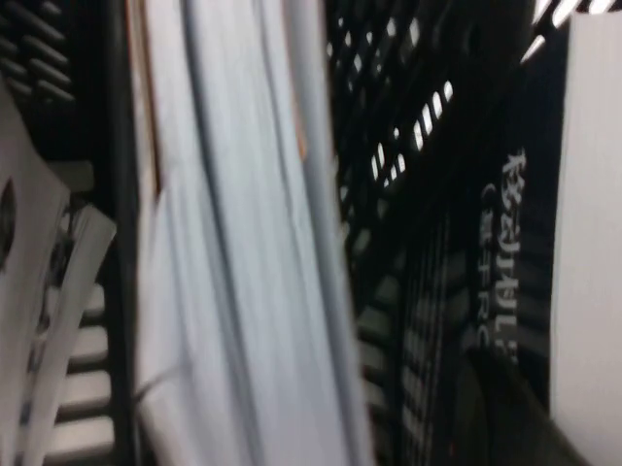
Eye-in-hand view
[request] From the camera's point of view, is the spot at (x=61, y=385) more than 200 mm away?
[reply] Yes.
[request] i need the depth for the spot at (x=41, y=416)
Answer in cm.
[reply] Roughly 28.6 cm.
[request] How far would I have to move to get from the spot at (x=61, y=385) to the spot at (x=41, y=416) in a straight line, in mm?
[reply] Roughly 18 mm.
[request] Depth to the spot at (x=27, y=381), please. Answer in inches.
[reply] Roughly 10.7 in.
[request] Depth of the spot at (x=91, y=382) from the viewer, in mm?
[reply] Roughly 309 mm.
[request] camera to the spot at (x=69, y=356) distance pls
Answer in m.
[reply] Roughly 0.300 m.
